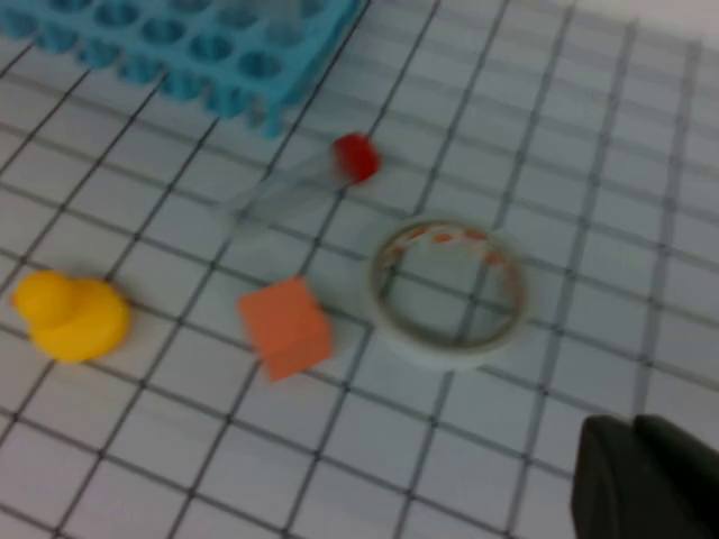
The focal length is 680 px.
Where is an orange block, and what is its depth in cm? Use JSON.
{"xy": [288, 328], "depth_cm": 33.7}
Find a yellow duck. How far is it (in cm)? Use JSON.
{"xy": [75, 317], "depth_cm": 34.6}
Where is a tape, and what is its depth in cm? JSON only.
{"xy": [430, 350], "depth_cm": 35.6}
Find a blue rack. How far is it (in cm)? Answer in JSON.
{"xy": [218, 53], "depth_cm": 44.7}
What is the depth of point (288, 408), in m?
0.353
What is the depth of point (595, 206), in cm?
44.0
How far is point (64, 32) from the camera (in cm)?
46.1
